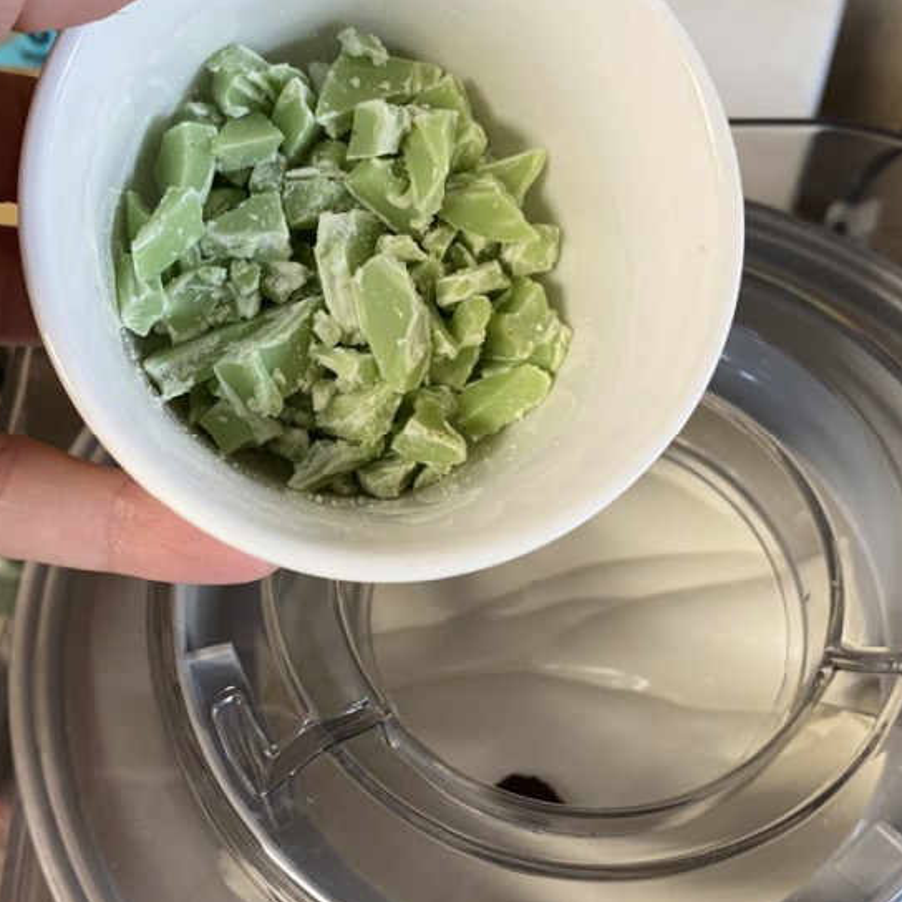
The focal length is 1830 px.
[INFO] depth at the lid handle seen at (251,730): 14.4 inches
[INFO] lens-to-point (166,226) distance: 13.1 inches
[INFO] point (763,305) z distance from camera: 16.7 inches
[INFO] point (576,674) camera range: 15.7 inches
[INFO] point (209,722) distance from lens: 14.3 inches
